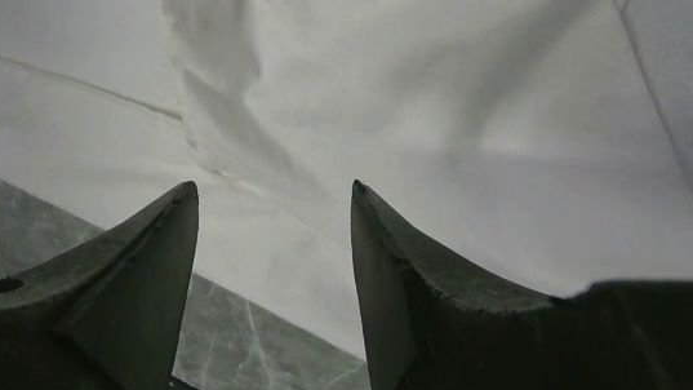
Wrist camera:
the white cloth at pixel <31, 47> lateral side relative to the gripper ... left
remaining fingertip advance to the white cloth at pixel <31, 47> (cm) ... 18.9
